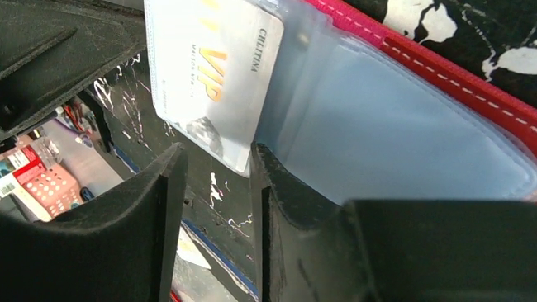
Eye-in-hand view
Distance from the fingertips to the whitish printed card: 49 millimeters.
